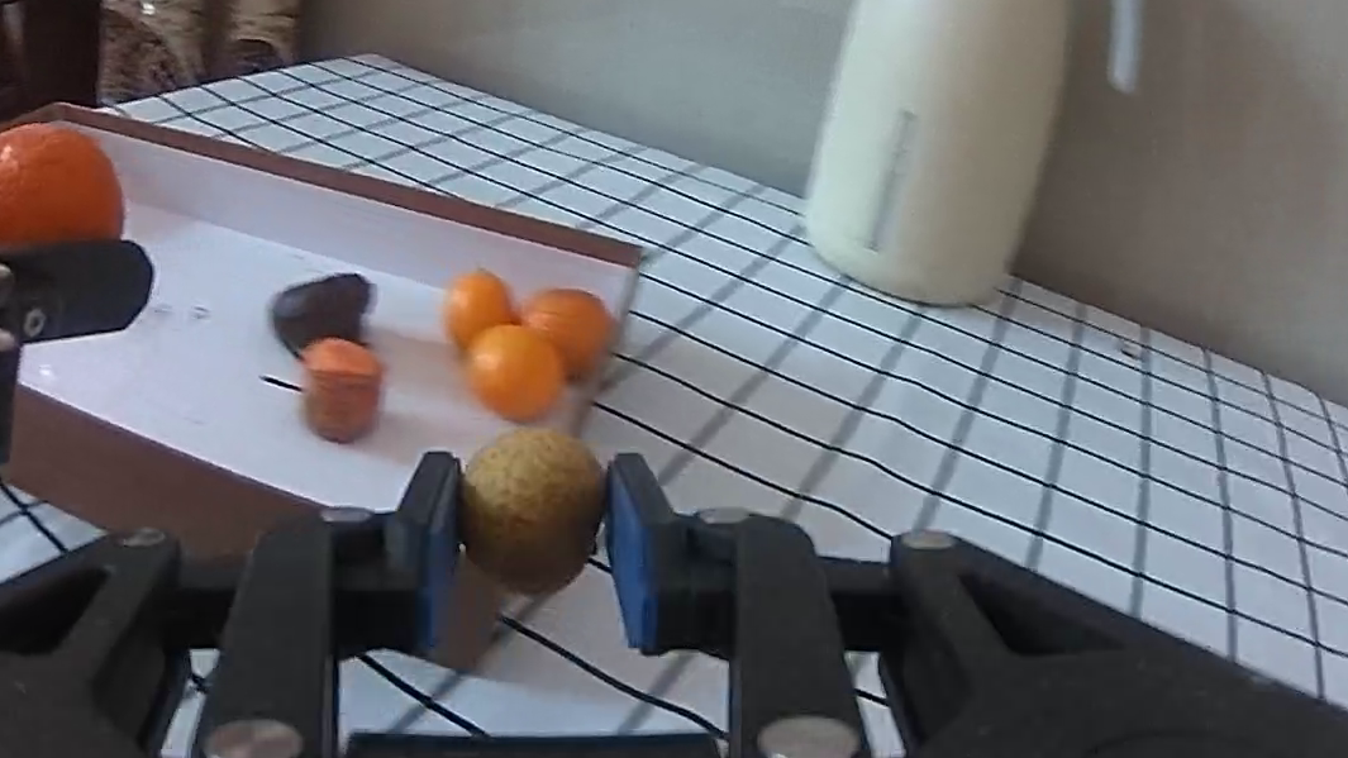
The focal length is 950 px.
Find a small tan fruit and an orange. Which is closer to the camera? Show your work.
Small tan fruit: pixel (532, 503), depth ~ 13.1 cm
Orange: pixel (33, 184), depth ~ 16.9 cm
Compare the depths: 13.1 < 16.9
Closer: small tan fruit
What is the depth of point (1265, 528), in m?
0.337
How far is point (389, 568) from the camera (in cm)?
9.6
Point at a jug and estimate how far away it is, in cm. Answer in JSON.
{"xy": [939, 115], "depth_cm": 47.2}
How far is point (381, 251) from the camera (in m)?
0.450
